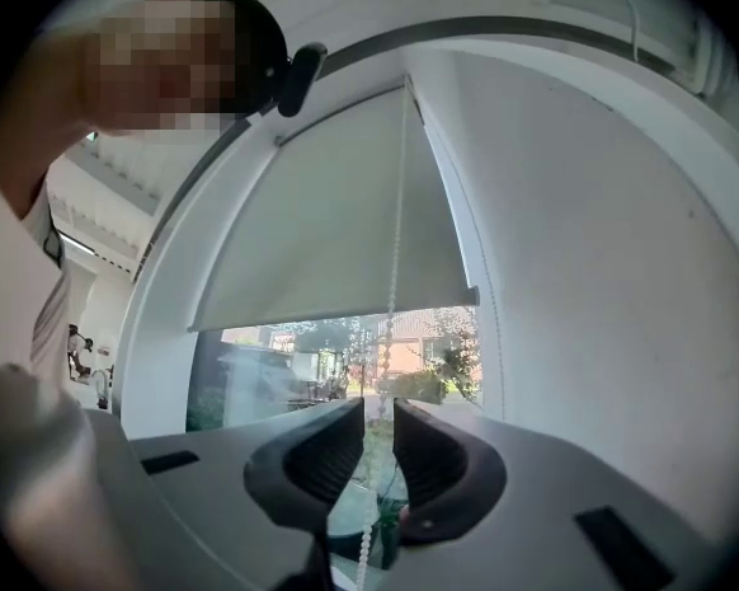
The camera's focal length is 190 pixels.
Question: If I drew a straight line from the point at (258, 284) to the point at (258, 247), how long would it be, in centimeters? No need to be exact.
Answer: 12 centimeters

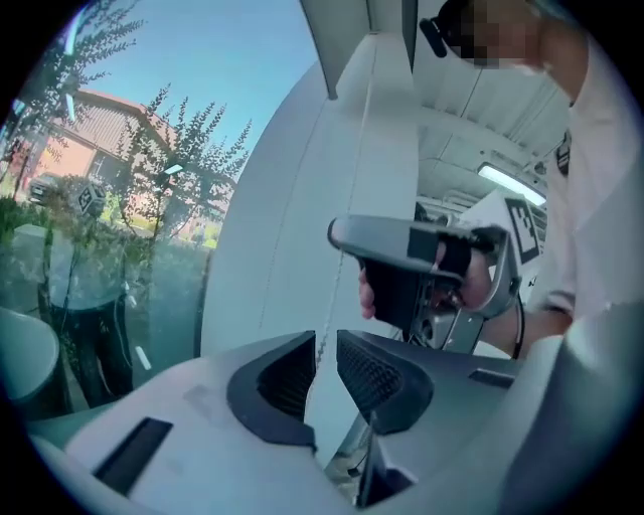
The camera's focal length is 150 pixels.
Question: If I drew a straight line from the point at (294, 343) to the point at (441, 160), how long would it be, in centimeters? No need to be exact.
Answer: 249 centimeters

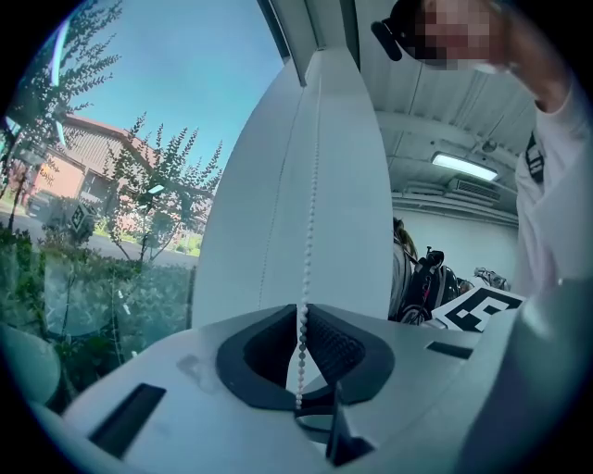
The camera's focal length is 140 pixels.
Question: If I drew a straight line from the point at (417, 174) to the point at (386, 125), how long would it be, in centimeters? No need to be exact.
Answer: 125 centimeters

